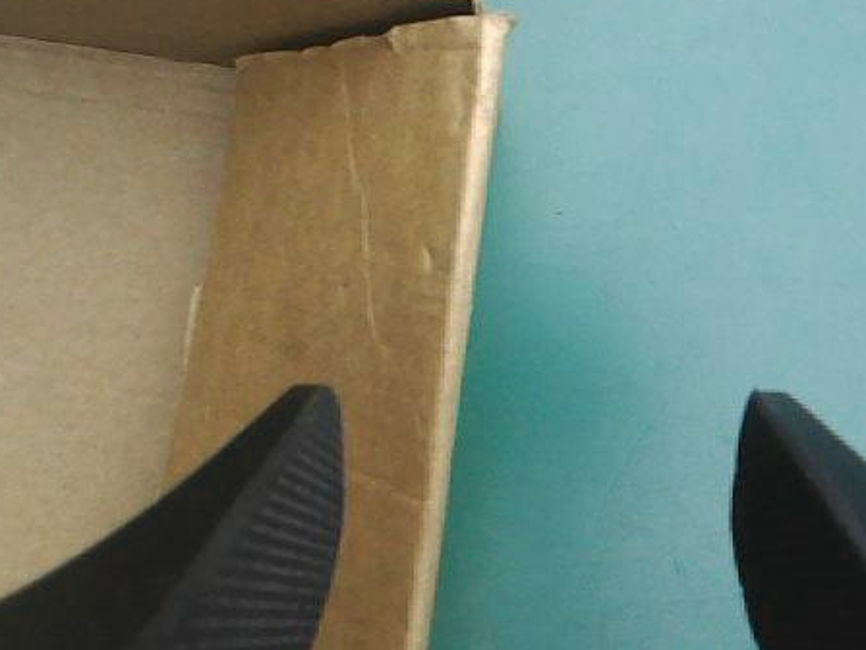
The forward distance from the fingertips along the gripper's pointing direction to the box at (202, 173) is 15.0cm.
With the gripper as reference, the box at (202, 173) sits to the left.
